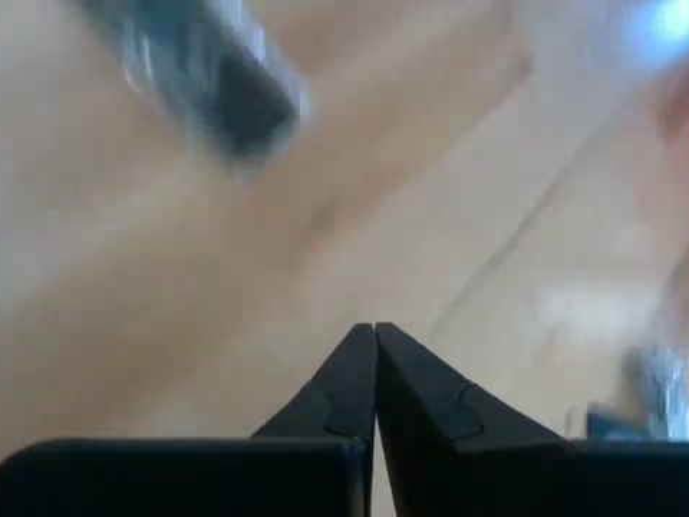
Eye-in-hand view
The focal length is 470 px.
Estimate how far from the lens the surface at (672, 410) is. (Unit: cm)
23 centimeters
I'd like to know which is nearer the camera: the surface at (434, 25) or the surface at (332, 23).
The surface at (332, 23)
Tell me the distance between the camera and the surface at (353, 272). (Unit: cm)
15 centimeters
